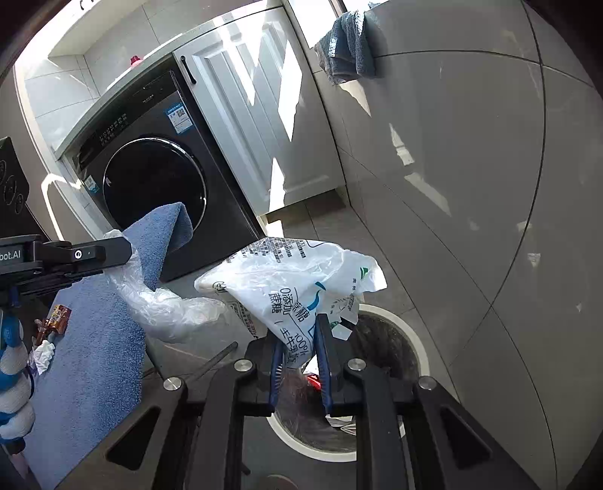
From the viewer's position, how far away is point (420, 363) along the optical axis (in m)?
0.265

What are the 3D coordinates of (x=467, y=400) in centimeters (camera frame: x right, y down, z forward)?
(37.3, 30.4, 34.0)

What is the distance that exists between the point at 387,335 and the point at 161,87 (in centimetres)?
95.2

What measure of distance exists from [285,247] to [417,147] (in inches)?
12.31

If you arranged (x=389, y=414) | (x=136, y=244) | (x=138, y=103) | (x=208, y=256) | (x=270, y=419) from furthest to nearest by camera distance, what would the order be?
(x=208, y=256) > (x=138, y=103) > (x=136, y=244) > (x=270, y=419) > (x=389, y=414)

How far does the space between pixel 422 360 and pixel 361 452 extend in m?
0.286

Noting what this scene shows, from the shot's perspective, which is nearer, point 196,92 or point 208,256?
point 196,92

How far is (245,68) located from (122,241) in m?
0.770

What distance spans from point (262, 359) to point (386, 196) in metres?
0.548

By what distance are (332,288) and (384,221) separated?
0.578 metres

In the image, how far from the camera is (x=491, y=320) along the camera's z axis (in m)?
0.243

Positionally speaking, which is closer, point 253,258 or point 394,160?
point 253,258

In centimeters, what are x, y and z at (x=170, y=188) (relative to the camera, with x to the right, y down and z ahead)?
(-48.3, -27.9, 75.1)

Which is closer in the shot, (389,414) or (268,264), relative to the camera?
(389,414)

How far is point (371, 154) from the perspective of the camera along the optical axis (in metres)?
0.506

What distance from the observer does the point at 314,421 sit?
0.349 meters

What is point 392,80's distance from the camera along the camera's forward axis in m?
0.250

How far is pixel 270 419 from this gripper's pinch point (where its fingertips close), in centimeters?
24.0

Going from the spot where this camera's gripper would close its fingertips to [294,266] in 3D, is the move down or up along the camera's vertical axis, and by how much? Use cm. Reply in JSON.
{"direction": "up", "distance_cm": 3.4}

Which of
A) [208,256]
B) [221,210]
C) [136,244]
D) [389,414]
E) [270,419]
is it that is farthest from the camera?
[208,256]

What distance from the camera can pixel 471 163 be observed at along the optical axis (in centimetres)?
19.2

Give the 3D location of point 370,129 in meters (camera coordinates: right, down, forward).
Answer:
(0.162, -0.296, 0.439)

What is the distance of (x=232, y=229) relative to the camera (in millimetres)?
951

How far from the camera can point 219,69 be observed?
0.540 metres

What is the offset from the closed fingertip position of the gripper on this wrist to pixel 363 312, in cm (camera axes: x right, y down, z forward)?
(10.3, 4.3, 22.5)

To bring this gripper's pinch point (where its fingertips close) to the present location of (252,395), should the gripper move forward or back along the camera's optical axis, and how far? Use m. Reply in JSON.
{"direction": "back", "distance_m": 0.063}

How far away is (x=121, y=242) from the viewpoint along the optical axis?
12.1 cm
